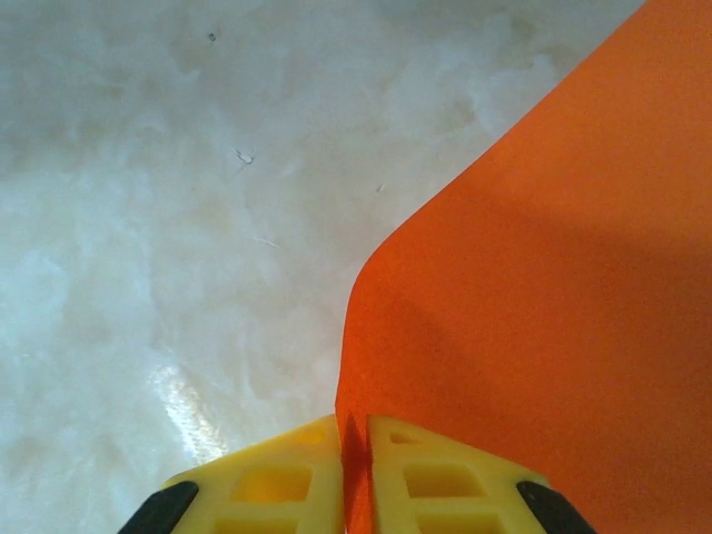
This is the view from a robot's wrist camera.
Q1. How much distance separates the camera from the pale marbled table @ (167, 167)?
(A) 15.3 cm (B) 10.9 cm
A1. (A) 15.3 cm

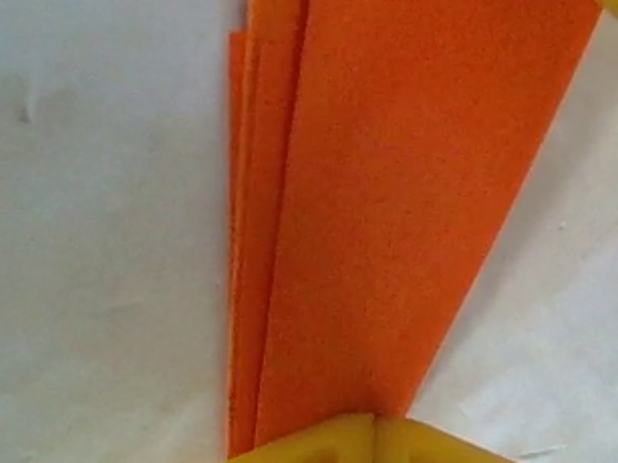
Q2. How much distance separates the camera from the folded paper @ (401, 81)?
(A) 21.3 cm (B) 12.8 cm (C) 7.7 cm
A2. (C) 7.7 cm

